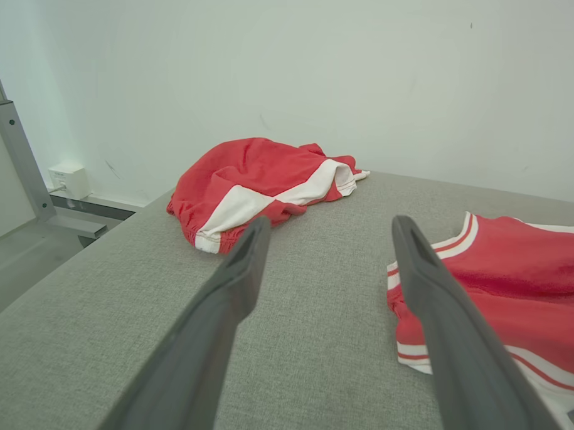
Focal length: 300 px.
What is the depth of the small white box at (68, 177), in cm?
83.5
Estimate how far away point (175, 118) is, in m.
0.735
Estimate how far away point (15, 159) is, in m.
0.692
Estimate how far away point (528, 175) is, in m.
0.638
